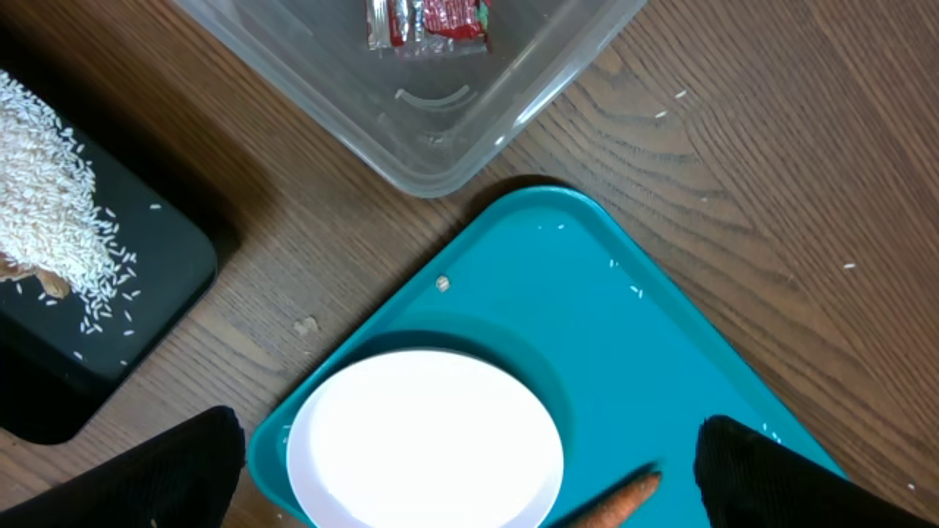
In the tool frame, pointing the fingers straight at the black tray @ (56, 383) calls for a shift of 27.2 cm to the left and 13.4 cm down.
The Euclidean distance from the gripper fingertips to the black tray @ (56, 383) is 34.9 cm.
